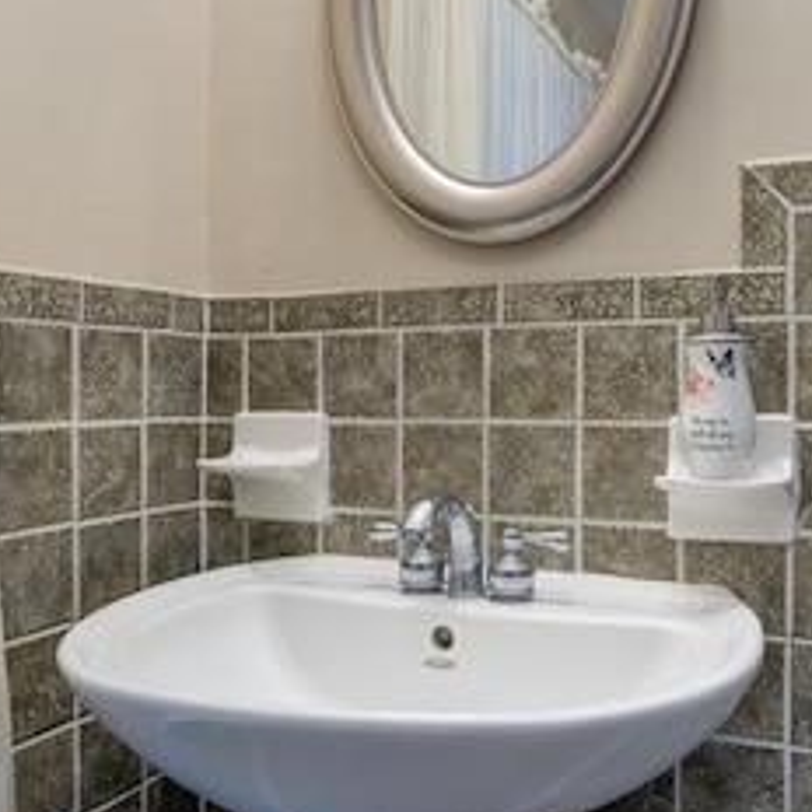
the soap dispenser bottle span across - 6.0 cm.
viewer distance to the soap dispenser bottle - 103.0 cm.
